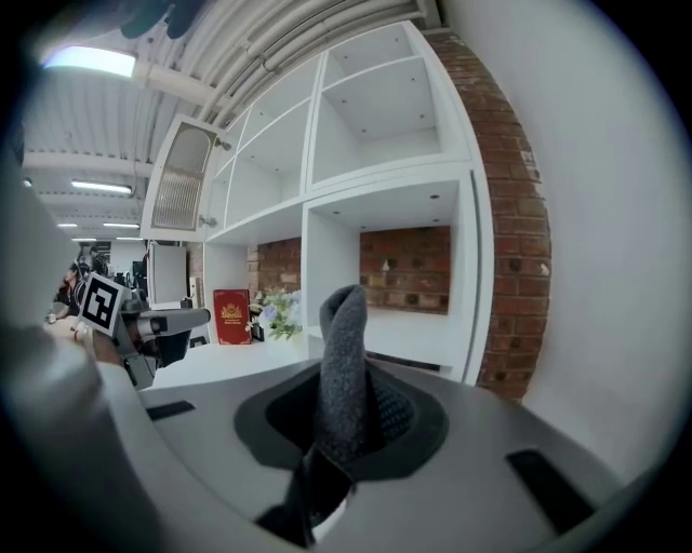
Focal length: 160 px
> Who's farther from the camera here, the spot at pixel (466, 142) or the spot at pixel (404, 297)?
spot at pixel (404, 297)
> what depth is the spot at pixel (366, 234) at
In m, please.
0.57
> How far back is the spot at pixel (245, 306) relative to the spot at pixel (420, 352), as seen by the camera in m?
0.50
> Which object, the spot at pixel (381, 175) or the spot at pixel (329, 205), has more distance to the camera?
spot at pixel (329, 205)
> dist the spot at pixel (404, 297) to the spot at pixel (245, 306) in m?
0.71
> Estimate the true distance between the spot at pixel (466, 142) and the spot at pixel (381, 175). In m, please.
0.14
